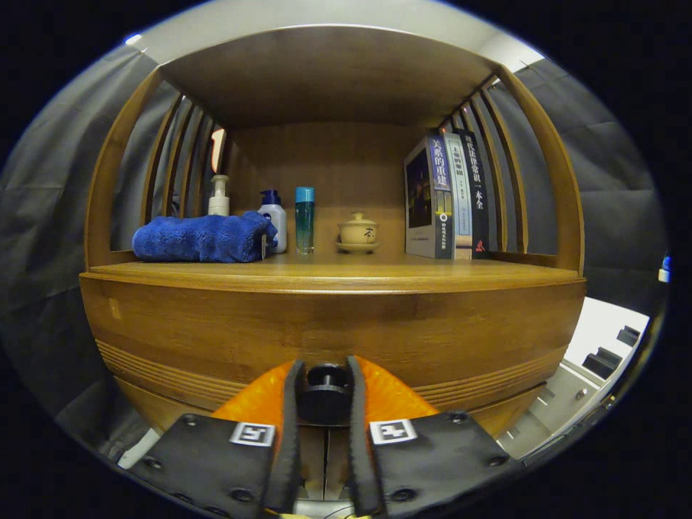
The z-distance from the camera to pixel column 449, row 280 is 17.2 cm.
From the lens, the pump bottle near column 218, row 195 is about 41.3 cm away.
Relative to the camera, pixel column 424, row 213 sits at a depth of 39.4 cm.
Pixel column 410, row 235 lies at roughly 47.6 cm from the camera.
In this image, the depth of pixel column 336, row 349 is roughly 16.4 cm.
Pixel column 295, row 296 and pixel column 208, row 233 differ in depth, and the closer of them is pixel column 295, row 296.
Pixel column 250, row 282 lies at roughly 16.1 cm from the camera.
